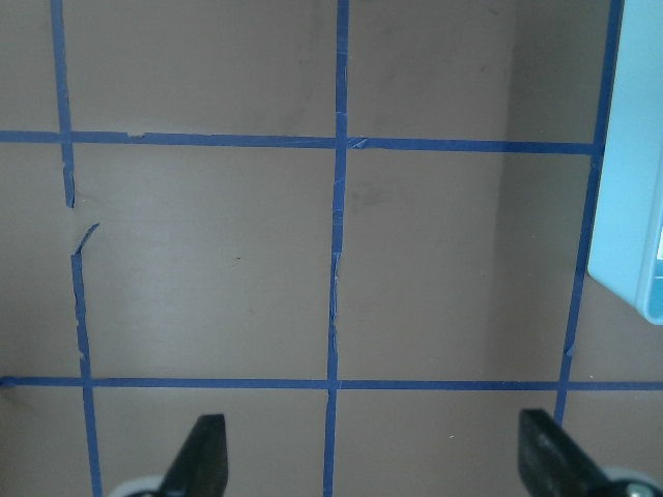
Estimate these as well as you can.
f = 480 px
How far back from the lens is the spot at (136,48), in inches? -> 16.4 inches
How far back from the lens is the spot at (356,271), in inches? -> 18.4 inches
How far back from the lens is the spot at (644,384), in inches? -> 19.8 inches
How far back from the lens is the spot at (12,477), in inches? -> 19.9 inches
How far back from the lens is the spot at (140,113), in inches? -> 16.8 inches
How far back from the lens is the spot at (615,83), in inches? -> 16.9 inches
